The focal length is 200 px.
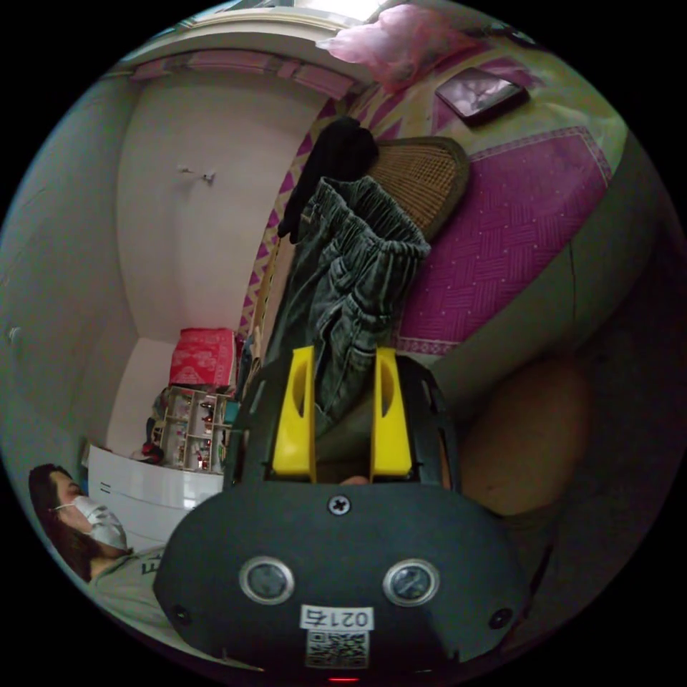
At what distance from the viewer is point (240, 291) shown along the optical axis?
311.3 cm

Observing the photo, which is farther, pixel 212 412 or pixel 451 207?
pixel 212 412

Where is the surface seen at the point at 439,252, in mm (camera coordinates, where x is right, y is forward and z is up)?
(123, 222, 121)

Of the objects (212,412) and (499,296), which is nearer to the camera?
(499,296)

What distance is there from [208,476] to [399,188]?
3810 mm

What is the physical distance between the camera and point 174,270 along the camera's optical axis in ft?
8.152

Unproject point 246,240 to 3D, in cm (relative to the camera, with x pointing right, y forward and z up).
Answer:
(-135.5, 243.7, 154.2)

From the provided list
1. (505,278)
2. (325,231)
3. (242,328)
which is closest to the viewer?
(505,278)

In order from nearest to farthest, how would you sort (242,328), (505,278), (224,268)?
1. (505,278)
2. (224,268)
3. (242,328)

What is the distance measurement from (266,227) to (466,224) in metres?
2.875

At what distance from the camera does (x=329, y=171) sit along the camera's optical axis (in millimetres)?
413

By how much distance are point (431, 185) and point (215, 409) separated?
14.429 feet

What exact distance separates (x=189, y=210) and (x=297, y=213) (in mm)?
2678

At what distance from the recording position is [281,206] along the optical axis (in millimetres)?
2133

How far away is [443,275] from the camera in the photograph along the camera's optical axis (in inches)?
8.43

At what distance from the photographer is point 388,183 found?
0.982 feet

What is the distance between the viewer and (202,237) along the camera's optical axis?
7.273 ft

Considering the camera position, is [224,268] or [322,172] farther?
[224,268]

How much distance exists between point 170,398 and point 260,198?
3917 mm

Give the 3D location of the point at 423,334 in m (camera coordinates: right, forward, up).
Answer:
(0.096, 0.227, 0.017)

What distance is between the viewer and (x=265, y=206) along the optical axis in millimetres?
2114

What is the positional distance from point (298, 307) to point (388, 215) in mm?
276

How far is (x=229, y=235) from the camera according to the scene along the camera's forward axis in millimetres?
2325
